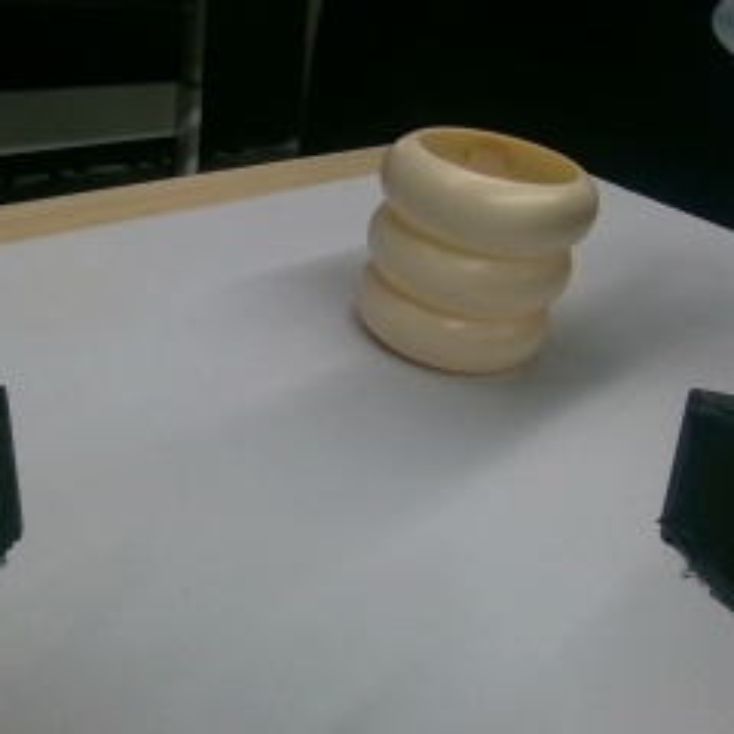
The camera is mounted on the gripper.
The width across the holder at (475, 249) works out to 9.9cm.
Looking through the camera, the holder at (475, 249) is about 29.3cm away.
